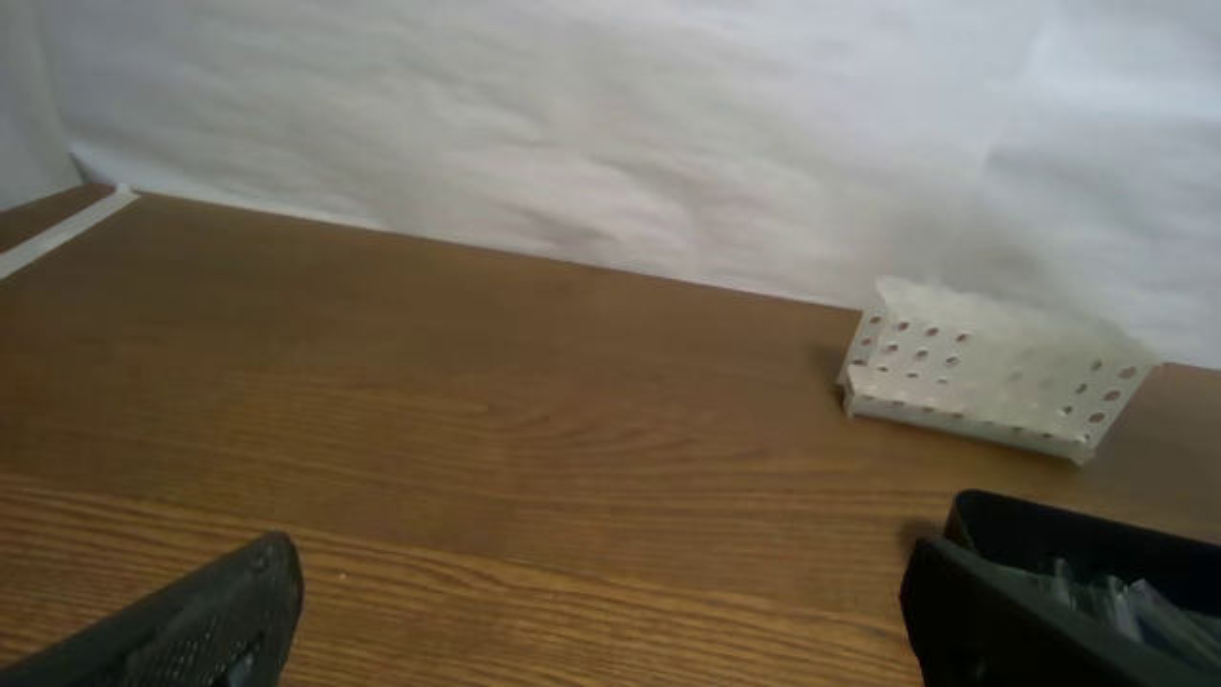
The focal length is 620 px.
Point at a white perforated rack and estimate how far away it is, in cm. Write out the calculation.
Location: (1006, 373)
Edge pixels: (853, 342), (1126, 399)
Apparent size = √((1126 − 853)² + (399 − 342)²) = 279 px
Physical size ≈ 19.5 cm
Distance = focal length × physical size ÷ apparent size = 620 × 19.5 ÷ 279 = 43.3 cm
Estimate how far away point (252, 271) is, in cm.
52.4
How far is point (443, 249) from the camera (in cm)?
62.0
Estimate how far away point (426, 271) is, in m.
0.571
